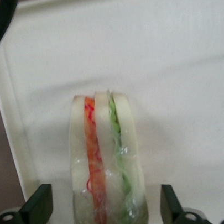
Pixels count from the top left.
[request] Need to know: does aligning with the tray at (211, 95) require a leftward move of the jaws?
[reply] no
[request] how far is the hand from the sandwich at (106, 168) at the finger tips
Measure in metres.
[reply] 0.022 m
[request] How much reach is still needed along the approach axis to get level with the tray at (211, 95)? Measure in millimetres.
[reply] 33 mm
